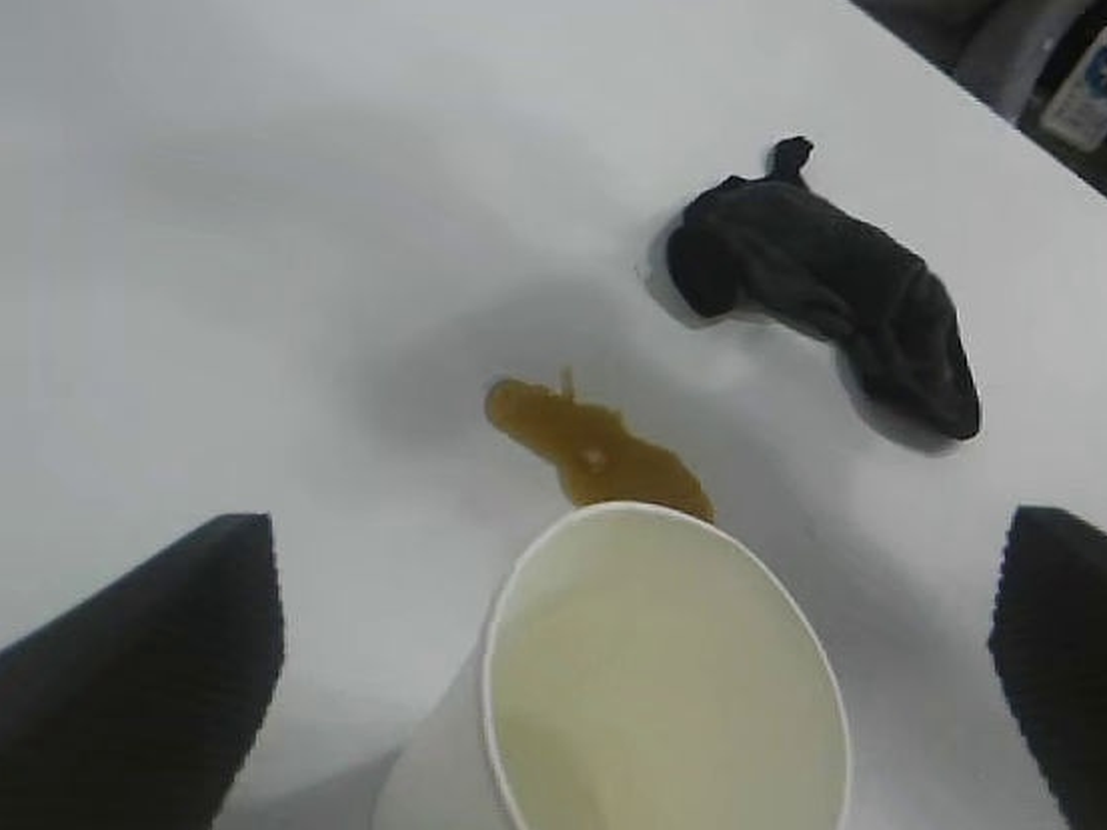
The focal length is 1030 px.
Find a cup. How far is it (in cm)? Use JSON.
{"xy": [667, 689], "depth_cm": 23.6}
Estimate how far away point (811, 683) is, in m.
0.21
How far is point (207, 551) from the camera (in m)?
0.11
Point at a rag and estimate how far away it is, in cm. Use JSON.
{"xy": [837, 297], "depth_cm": 39.9}
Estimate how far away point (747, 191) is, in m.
0.41
